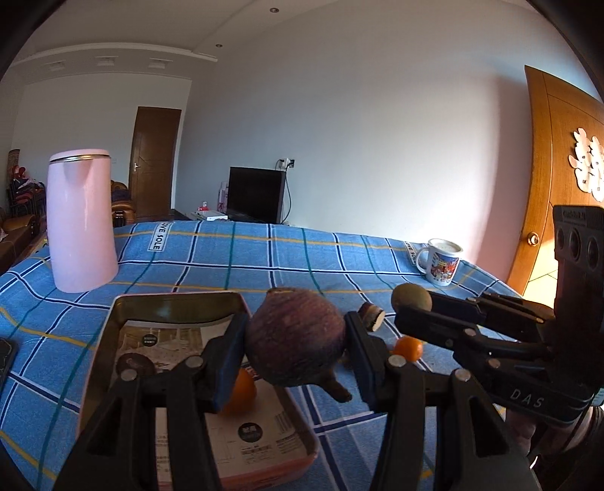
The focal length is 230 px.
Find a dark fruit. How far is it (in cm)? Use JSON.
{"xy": [294, 336], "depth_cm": 9.0}
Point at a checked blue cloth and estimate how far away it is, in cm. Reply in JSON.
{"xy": [265, 254], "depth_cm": 45.5}
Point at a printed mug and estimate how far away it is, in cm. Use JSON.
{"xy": [443, 253], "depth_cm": 46.0}
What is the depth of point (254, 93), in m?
1.98
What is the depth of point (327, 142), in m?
1.50
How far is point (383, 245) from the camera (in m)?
0.56
